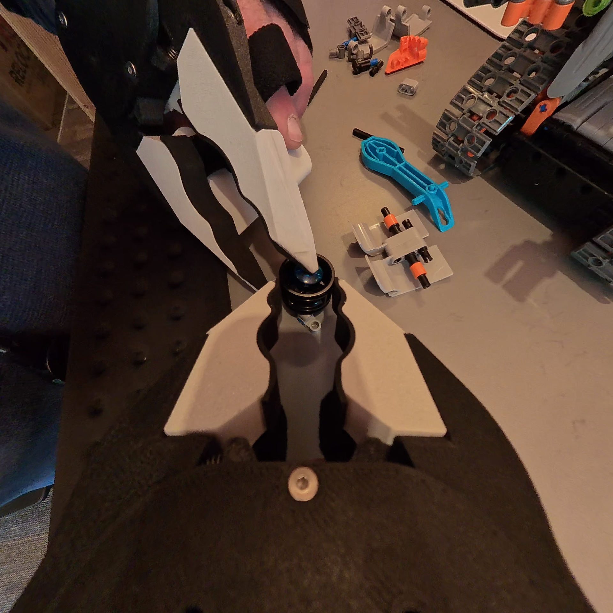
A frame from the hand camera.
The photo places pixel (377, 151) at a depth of 0.196m.
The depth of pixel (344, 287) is 0.122m.
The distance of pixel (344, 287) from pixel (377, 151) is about 0.138m.
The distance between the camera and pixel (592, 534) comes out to 0.117m.
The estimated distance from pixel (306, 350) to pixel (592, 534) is 0.157m.
